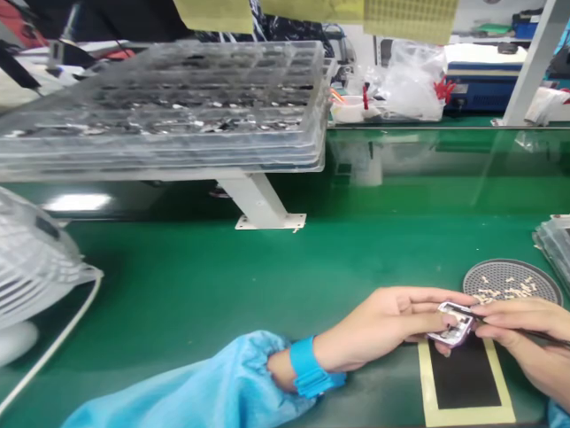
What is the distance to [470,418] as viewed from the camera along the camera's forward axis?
18.0 centimetres

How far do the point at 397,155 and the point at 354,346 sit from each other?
0.75m

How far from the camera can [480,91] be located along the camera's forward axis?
1.997ft

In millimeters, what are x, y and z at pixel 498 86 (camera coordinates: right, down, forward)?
(514, -442, 596)

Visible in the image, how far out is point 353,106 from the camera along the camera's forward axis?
2.233 feet

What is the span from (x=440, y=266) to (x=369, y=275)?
0.318ft

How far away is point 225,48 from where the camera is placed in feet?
2.05

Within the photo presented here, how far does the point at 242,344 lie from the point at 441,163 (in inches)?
32.36

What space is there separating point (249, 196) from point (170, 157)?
94 millimetres

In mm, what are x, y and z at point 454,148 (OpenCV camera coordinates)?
(473, -270, 725)

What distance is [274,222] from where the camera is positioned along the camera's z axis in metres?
0.45

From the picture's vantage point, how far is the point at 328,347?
21.2 cm

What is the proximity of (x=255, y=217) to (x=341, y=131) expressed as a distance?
1.493ft

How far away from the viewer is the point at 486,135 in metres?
0.64

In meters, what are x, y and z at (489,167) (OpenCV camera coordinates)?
(0.582, -0.200, 0.694)

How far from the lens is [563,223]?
0.26 meters

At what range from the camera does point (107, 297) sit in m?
0.46
